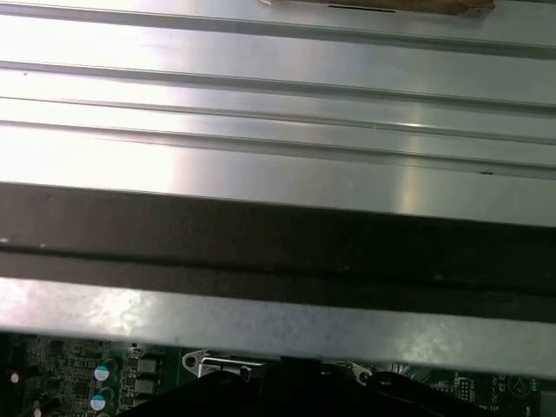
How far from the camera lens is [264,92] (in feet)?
0.730

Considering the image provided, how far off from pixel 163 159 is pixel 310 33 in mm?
126

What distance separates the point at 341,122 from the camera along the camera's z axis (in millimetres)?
223

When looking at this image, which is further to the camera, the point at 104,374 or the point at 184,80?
the point at 184,80

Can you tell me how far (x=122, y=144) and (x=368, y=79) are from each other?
165 millimetres

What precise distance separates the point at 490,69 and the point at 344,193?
0.125 m

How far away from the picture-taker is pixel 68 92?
0.733 ft

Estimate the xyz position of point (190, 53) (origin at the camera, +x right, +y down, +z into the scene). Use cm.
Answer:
(-5.6, -10.4, 22.4)

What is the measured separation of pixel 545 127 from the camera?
8.70 inches

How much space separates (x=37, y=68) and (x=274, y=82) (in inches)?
6.15

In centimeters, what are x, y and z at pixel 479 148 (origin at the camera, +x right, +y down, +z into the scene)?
(13.2, -4.1, 22.2)

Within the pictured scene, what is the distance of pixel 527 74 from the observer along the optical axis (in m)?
0.222

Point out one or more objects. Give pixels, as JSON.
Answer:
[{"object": "case wall", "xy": [261, 225]}]

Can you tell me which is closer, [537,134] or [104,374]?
[104,374]

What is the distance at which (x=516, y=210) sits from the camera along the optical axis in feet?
0.717

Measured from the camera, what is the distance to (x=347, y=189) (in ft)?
0.726

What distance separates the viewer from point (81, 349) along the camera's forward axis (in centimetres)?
18.7
